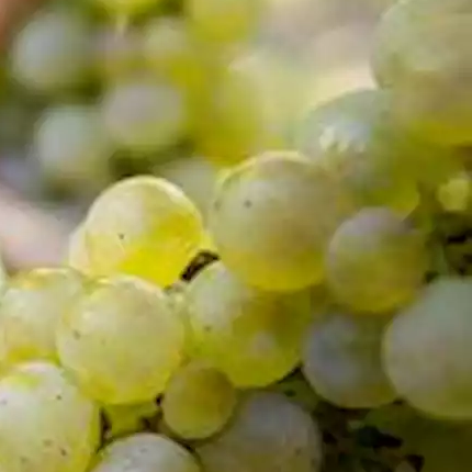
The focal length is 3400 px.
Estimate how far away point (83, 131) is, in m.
0.437
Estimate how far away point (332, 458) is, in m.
0.332
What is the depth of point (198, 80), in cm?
43.1
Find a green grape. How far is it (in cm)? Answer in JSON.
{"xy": [277, 222], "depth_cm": 31.8}
